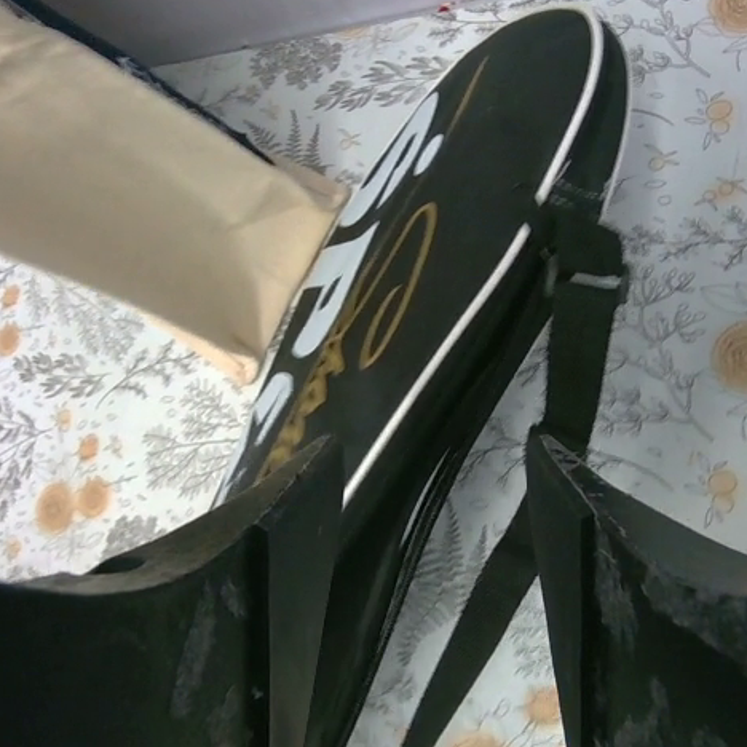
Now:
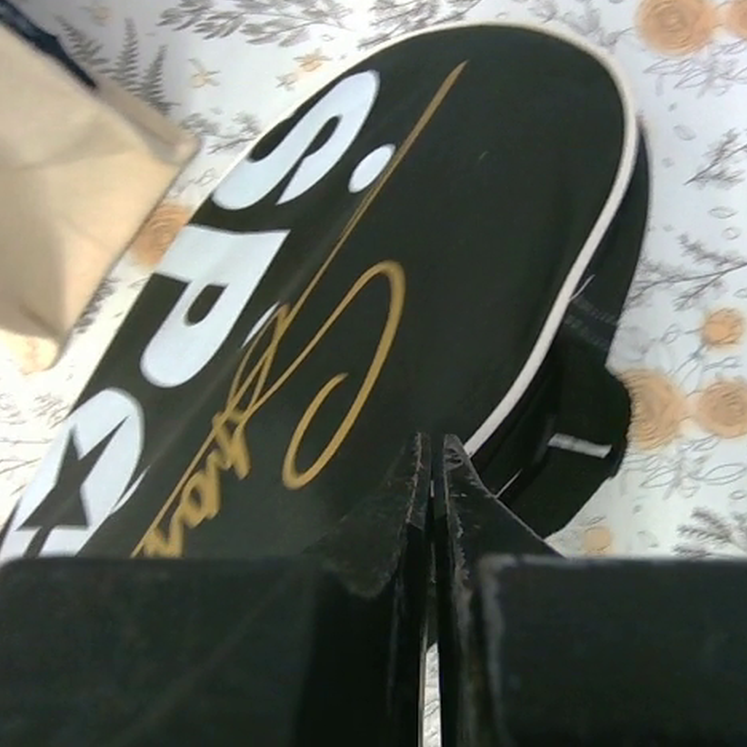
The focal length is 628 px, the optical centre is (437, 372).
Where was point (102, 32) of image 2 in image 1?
[275, 124]
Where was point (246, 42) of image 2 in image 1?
[379, 106]
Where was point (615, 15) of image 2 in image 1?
[688, 10]
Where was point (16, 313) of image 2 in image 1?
[229, 338]
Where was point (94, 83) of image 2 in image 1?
[272, 161]
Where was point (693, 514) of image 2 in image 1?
out of view
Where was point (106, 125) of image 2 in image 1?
[279, 188]
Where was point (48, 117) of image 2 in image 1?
[241, 187]
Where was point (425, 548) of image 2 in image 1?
on the gripper
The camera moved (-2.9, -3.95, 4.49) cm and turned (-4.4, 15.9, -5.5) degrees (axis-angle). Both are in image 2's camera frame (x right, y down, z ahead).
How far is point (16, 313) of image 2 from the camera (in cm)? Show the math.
In image 1: (229, 338)
Lens distortion: small
Without the rotation = (229, 338) rotated by (4.4, -15.9, 5.5) degrees = (15, 248)
Shift in y = 248 − 313 = -65 px
Pixels from centre = 248 − 372 = -124 px
Depth = (focal length × move down − pixels from centre × move ahead) / shift = (628 × (-3.95) − (-124) × 4.49) / (-65) = (-2480.6 − (-556.76)) / (-65) = -1923.84 / (-65) = 29.6 cm
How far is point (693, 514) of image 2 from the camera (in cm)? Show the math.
In image 1: out of view, so can't triangulate
Depth by eye ≈ 29.4 cm
